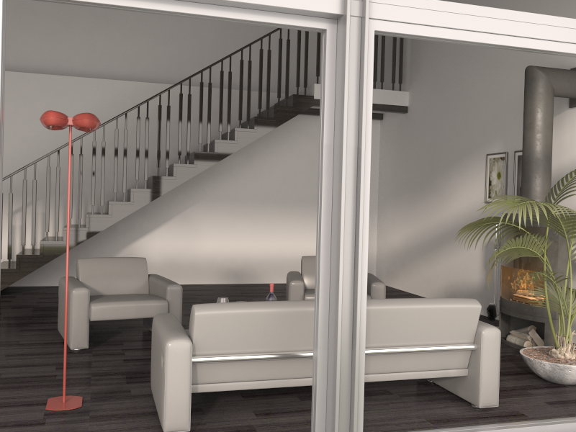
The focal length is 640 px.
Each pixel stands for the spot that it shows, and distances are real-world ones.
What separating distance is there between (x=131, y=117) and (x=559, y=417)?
729cm

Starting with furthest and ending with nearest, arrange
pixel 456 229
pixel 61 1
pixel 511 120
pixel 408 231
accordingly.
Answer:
1. pixel 408 231
2. pixel 456 229
3. pixel 511 120
4. pixel 61 1

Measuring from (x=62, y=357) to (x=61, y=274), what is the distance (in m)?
4.33

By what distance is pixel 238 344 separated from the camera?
3.60 meters

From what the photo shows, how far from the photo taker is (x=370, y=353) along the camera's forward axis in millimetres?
3811

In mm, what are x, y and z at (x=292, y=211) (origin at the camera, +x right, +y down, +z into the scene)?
(75, -75, 10147)

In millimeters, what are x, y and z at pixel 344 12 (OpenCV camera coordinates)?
(279, -1002, 3129)

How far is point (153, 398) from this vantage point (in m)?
3.99

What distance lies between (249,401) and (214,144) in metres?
5.22

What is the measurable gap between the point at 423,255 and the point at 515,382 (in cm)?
439

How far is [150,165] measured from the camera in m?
9.50

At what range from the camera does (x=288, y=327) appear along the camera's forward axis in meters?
3.65

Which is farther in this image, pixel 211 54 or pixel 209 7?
pixel 211 54

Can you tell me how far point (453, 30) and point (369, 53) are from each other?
0.50m

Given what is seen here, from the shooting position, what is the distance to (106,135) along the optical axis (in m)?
9.31

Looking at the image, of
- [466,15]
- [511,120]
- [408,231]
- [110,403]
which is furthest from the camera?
[408,231]

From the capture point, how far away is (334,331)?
318 cm

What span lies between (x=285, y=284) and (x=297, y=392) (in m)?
5.71

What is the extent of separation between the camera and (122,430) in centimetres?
355

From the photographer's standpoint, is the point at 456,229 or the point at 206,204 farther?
the point at 206,204

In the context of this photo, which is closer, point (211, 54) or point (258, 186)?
point (258, 186)

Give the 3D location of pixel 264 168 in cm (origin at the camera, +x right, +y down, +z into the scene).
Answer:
(-37, -75, 1000)

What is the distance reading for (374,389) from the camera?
4.45 meters
